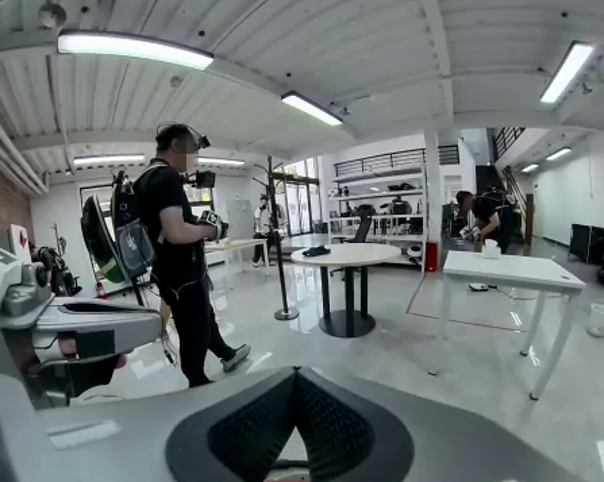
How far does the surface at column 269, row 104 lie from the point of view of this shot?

288 cm

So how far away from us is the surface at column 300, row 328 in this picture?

185 cm

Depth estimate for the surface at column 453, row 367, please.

103 cm

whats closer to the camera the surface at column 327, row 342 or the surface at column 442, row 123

The surface at column 327, row 342

